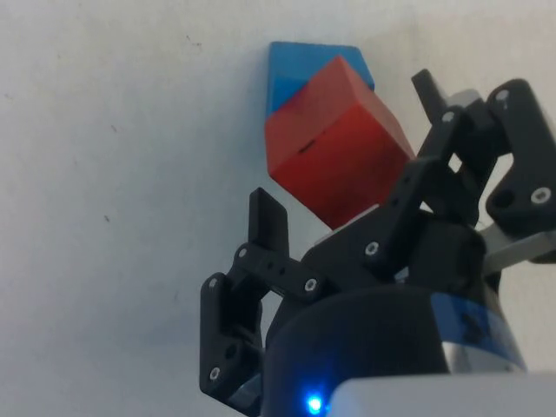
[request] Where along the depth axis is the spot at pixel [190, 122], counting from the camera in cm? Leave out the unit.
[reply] 31.8
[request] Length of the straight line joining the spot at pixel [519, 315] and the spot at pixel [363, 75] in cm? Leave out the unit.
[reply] 28.4
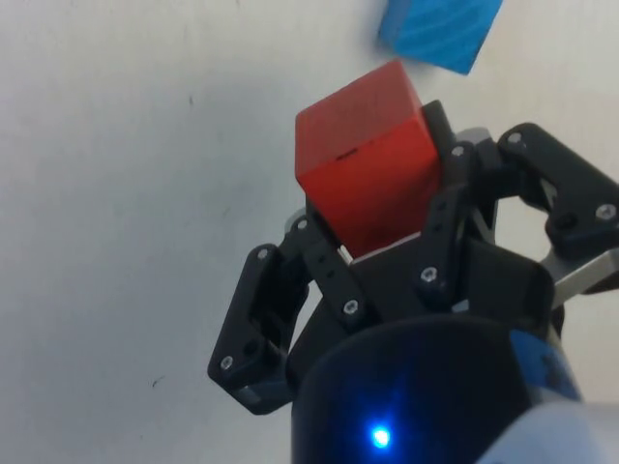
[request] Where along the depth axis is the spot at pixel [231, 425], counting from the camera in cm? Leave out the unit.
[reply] 54.3
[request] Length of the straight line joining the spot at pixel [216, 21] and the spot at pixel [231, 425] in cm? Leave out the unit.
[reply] 35.3
